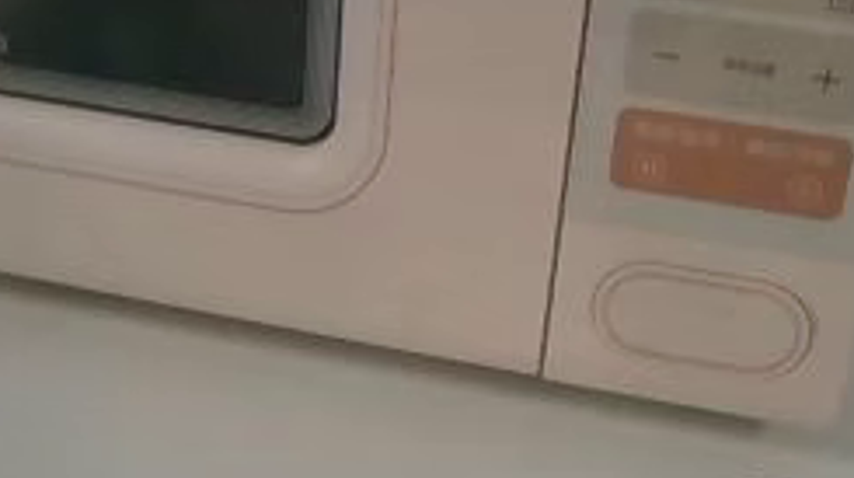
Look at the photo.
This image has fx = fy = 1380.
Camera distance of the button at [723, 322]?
Depth: 14.4 inches.

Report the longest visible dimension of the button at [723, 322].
It's 2.3 inches long.

